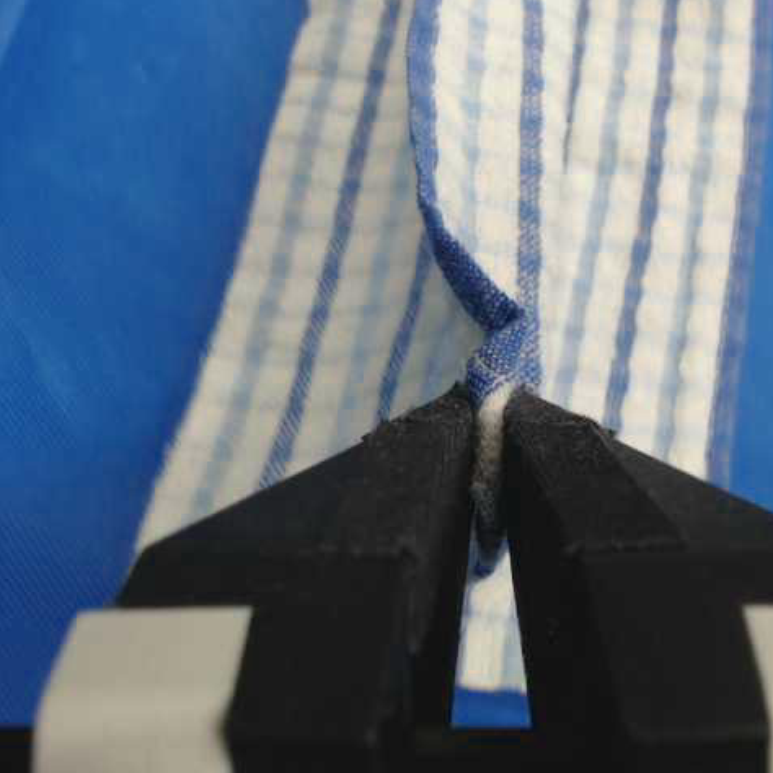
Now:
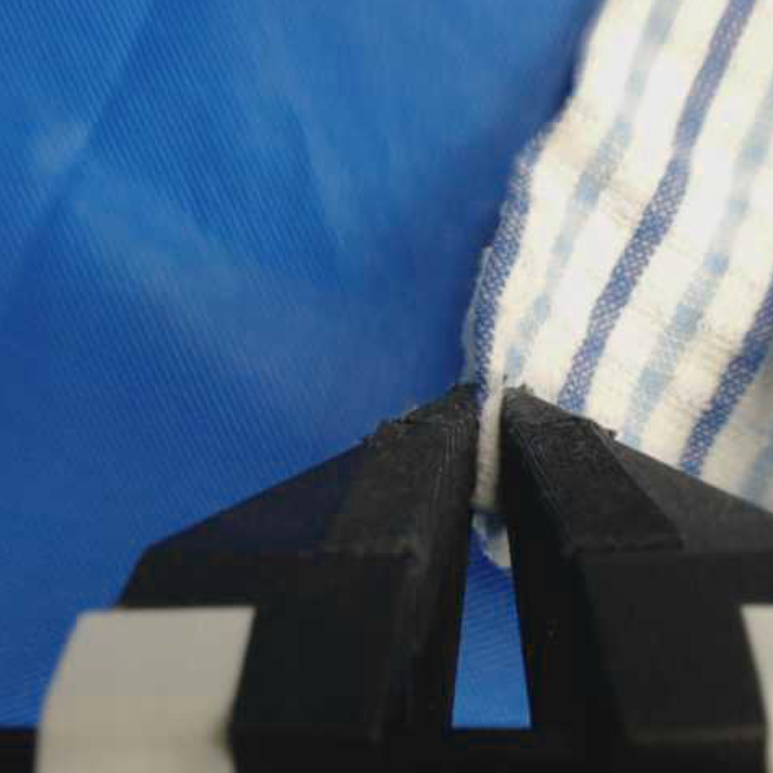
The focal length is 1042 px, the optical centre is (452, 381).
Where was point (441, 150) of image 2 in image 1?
[137, 336]
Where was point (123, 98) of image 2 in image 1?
out of view
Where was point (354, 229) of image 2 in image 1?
[76, 403]
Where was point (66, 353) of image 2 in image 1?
out of view
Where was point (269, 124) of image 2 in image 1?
[2, 343]
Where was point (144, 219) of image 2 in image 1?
out of view
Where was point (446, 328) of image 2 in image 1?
[156, 460]
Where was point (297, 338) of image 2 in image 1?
[37, 491]
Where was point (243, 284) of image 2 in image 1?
out of view
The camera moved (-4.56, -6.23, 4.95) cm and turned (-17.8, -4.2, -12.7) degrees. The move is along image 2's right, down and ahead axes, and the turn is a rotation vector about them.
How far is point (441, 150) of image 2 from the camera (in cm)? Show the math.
Match in image 1: (137, 336)
Lens distortion: small
With the camera's turn undone = (137, 336) rotated by (17.8, 4.2, 12.7) degrees = (254, -63)
Shift in y = -63 − 150 = -213 px
Pixels from centre = -63 − 381 = -444 px
Depth = (focal length × move down − pixels from centre × move ahead) / shift = (1042 × (-6.23) − (-444) × 4.95) / (-213) = (-6491.66 − (-2197.8)) / (-213) = -4293.86 / (-213) = 20.2 cm
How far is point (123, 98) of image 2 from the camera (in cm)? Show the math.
Match in image 1: out of view, so can't triangulate
Depth by eye ≈ 19.7 cm
